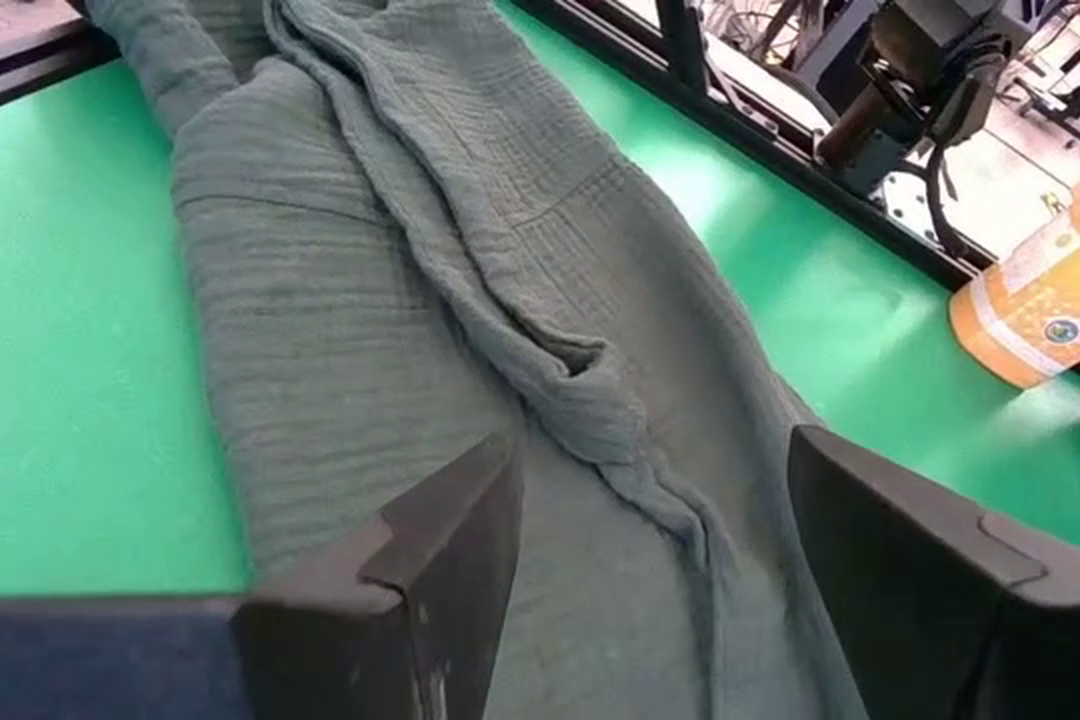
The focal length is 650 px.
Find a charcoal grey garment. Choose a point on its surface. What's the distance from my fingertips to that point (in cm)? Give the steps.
Where the fingertips would meet: pixel (653, 470), depth ≈ 10.9 cm
Charcoal grey garment: pixel (461, 289), depth ≈ 22.2 cm
Forward = object depth − fingertip depth = 22.2 − 10.9 = 11.3 cm
Right of the fingertips ≈ -5.4 cm
Down from the fingertips ≈ -4.3 cm
Distance = √(forward² + right² + down²) = √(11.3² + (-5.4)² + (-4.3)²) = 13.2 cm
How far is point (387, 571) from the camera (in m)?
0.062
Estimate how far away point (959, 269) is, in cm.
48.8
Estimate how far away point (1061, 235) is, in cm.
40.4
